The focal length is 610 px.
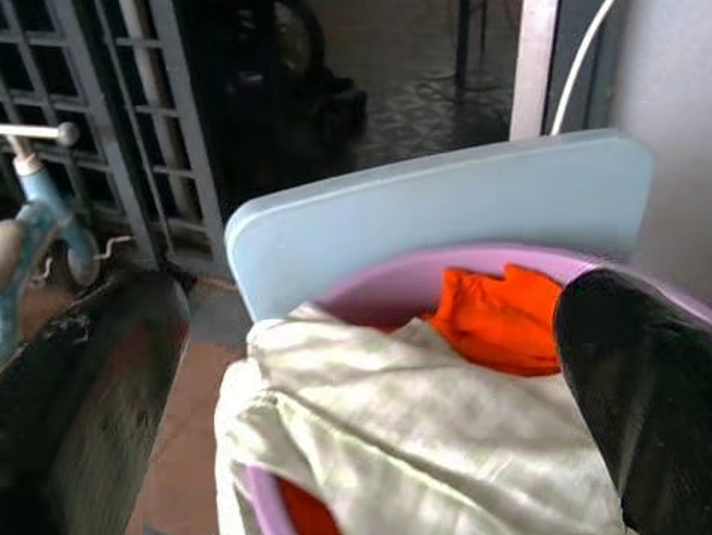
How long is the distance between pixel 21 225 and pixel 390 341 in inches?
41.25

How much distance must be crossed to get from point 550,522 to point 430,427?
83mm

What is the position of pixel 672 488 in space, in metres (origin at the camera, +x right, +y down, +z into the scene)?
(0.038, 0.026, 0.072)

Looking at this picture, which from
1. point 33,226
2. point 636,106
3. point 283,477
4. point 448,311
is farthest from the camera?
point 33,226

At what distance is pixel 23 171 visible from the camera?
3.903ft

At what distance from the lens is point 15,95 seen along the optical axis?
1278mm

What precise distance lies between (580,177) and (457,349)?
0.20 m

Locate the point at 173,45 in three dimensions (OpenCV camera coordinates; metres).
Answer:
(-0.327, -0.397, 1.064)

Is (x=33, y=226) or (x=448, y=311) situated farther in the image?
(x=33, y=226)

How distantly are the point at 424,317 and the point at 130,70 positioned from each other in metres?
0.96

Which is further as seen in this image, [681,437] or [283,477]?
[283,477]

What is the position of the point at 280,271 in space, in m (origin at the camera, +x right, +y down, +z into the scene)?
(-0.061, 0.003, 0.485)

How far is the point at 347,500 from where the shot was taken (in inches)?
13.00

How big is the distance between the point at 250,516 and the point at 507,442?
0.18m

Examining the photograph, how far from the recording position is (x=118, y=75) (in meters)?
1.16

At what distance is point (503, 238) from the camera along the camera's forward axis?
526 mm

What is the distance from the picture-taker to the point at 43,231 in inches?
48.04

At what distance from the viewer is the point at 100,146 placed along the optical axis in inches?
51.04

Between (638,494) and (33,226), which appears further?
(33,226)

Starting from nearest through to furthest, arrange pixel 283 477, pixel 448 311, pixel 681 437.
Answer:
pixel 681 437 → pixel 283 477 → pixel 448 311

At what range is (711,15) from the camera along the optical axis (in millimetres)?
767

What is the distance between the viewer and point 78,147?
131.1 cm
